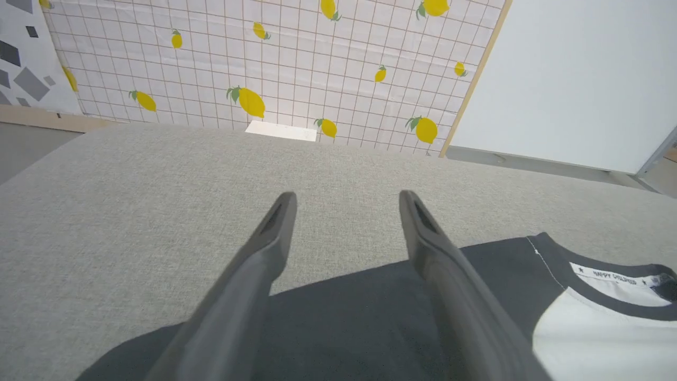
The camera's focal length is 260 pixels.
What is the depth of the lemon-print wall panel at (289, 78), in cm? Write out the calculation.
Real size ≈ 122.1 cm
Opposite edges: (75, 78), (474, 78)
Size in pixels = 474 - 75 = 399 px
Depth = focal length · real size / size in pixels = 260 · 122.1 / 399 = 79.6 cm
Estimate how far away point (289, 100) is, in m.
0.809
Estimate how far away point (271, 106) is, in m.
0.818
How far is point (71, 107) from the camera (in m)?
0.804
